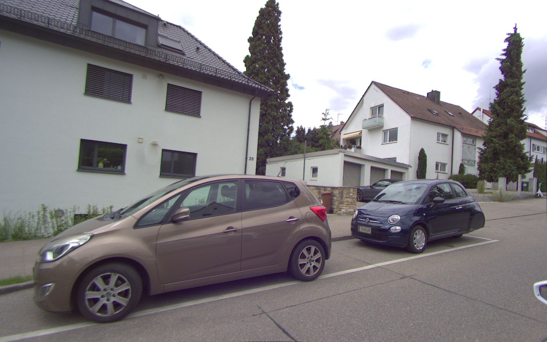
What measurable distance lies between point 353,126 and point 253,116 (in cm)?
2104

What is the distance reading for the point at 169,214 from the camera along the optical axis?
135 inches

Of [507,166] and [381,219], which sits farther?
[507,166]

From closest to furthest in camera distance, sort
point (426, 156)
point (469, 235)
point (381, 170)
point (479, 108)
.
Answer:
point (469, 235)
point (381, 170)
point (426, 156)
point (479, 108)

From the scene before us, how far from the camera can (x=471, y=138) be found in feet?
93.1

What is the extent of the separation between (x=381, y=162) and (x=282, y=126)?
1921 centimetres

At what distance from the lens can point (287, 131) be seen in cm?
3715

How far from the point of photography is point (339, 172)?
52.6 feet

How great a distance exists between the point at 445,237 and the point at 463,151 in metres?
25.1

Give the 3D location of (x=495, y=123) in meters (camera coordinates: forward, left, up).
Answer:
(22.43, -17.62, 3.78)

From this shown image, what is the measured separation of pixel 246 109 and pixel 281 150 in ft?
70.6

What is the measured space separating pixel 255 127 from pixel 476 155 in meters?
20.2

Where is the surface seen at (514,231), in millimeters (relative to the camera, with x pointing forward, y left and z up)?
(7956, -6773, -1594)

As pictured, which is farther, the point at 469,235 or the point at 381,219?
the point at 469,235

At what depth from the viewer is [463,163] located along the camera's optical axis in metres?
27.7

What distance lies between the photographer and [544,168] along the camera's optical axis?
2475 cm

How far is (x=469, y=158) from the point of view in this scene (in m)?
28.0

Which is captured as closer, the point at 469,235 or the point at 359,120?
the point at 469,235

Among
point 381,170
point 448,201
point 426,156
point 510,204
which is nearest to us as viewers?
point 448,201

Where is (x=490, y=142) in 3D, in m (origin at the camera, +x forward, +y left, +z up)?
(22.38, -17.17, 2.33)

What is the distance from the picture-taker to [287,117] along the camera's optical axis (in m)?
37.4

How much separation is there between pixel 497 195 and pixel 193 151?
18.5 metres

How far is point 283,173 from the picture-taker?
19454 mm
